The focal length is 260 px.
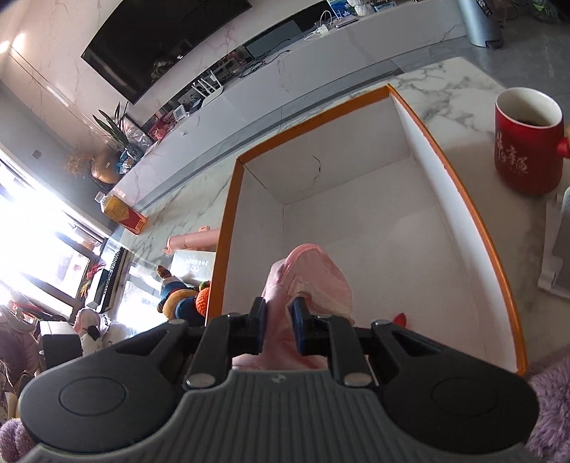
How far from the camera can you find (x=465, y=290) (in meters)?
0.197

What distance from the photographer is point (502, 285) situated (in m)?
0.099

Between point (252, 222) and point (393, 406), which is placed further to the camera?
point (252, 222)

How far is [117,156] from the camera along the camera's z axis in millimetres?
2168

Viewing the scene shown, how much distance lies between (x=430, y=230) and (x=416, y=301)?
0.078 meters

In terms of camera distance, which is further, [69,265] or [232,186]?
[69,265]

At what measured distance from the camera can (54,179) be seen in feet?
6.545

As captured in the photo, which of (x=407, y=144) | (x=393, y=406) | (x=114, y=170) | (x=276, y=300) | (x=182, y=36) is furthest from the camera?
(x=114, y=170)

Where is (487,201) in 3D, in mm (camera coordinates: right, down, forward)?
(224, -42, 224)

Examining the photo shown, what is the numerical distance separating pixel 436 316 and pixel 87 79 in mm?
2614

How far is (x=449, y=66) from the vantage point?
14.13 inches

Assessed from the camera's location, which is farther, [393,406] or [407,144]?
[407,144]

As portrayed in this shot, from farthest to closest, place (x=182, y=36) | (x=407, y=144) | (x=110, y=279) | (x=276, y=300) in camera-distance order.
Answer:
(x=182, y=36) > (x=110, y=279) > (x=407, y=144) > (x=276, y=300)

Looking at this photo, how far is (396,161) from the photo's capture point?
0.315 m

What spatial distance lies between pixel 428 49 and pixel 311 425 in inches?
70.35

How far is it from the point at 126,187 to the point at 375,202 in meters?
2.591

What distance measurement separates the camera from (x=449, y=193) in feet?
0.584

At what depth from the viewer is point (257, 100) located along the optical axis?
158.2 centimetres

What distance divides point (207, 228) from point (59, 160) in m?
2.879

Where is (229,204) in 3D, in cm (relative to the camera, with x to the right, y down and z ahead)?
(-5.5, -3.8, 28.4)

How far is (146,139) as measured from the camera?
80.23 inches

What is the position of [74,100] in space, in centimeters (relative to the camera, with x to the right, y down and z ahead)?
(-188.2, -127.9, 163.2)

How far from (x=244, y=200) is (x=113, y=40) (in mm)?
1993
